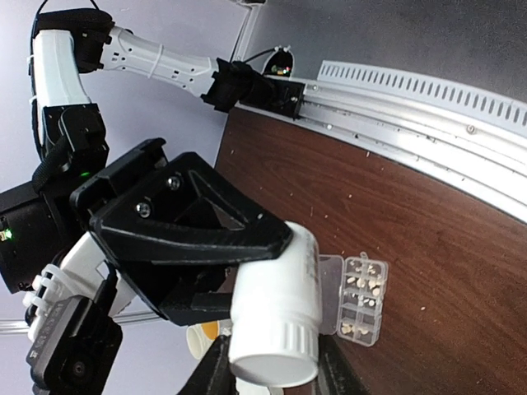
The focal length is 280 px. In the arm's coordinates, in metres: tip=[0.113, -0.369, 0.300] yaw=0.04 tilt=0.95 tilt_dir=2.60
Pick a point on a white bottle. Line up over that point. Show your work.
White bottle: at (277, 304)
Going straight down, the gripper lands at: (457, 256)
Gap right in the picture ≈ 0.008 m (as if seen from straight overhead; perspective puts the point's pixel left of the landing spot)
Gap up in the picture ≈ 0.022 m (as if seen from straight overhead; perspective puts the point's pixel below the landing spot)
Picture right, in the arm's axes = (cos(yaw), sin(yaw)) = (cos(0.04), sin(0.04)) = (0.999, 0.040)
Picture up, in the arm's axes = (-sin(yaw), cos(yaw)) = (-0.040, 0.999)
Move = gap right × picture right + gap up × picture up = 0.008 × (0.999, 0.040) + 0.022 × (-0.040, 0.999) = (0.007, 0.022) m
Goal = tip + move = (0.113, -0.369) + (0.007, 0.022) = (0.120, -0.347) m
Distance to move = √(0.007² + 0.022²) = 0.023 m
Lined up to begin with (within 0.02 m)? 0.023 ≥ 0.02, so no
